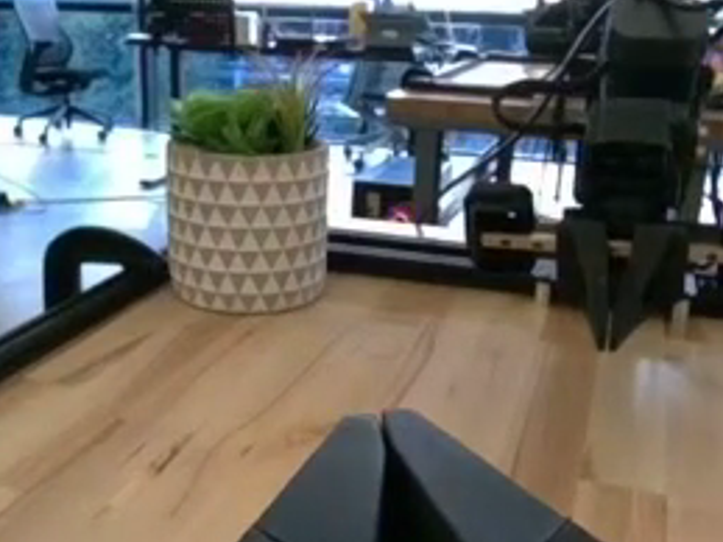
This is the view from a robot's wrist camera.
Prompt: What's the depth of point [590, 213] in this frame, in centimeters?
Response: approx. 55.6 cm

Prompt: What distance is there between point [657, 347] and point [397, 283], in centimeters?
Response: approx. 22.4 cm

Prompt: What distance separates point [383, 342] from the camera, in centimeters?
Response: approx. 66.3 cm

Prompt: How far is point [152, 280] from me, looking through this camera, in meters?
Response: approx. 0.750 m

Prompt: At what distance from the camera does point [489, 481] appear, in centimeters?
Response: approx. 8.5 cm

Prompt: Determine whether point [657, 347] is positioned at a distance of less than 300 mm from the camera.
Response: no

